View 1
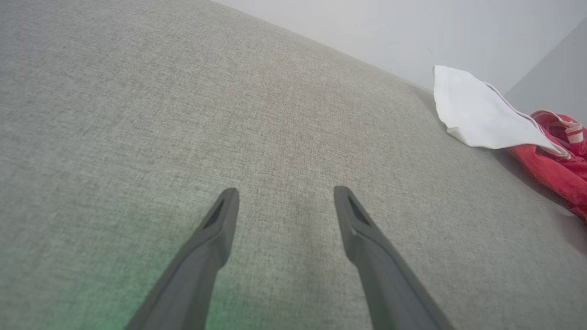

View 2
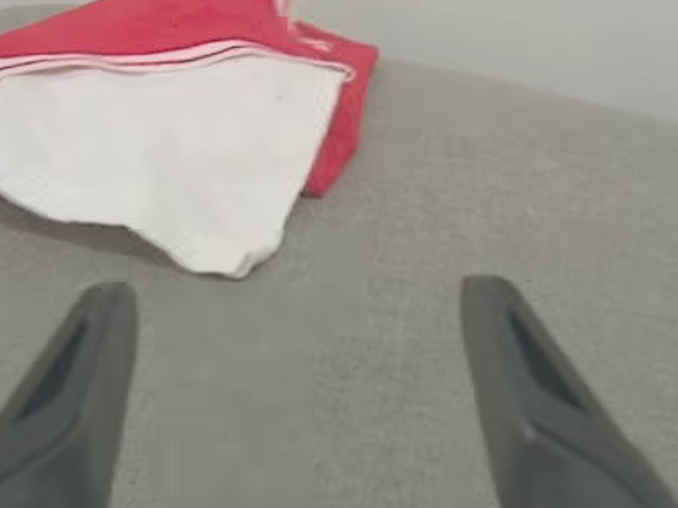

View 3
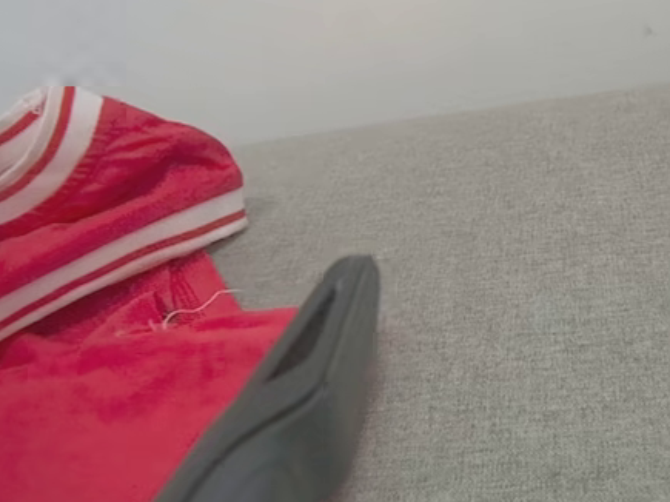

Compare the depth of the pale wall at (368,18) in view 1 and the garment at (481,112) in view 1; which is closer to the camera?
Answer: the garment
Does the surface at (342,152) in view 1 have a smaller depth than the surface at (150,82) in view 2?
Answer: yes
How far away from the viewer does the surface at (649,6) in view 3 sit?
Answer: 0.51 m
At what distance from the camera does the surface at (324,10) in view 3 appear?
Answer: 0.57 m
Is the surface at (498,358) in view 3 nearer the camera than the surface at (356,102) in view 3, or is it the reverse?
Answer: the surface at (498,358) in view 3
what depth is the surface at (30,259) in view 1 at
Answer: 0.08 m
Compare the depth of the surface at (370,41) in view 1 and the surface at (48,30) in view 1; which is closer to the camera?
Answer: the surface at (48,30) in view 1
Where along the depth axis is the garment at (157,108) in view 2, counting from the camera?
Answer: 0.31 m
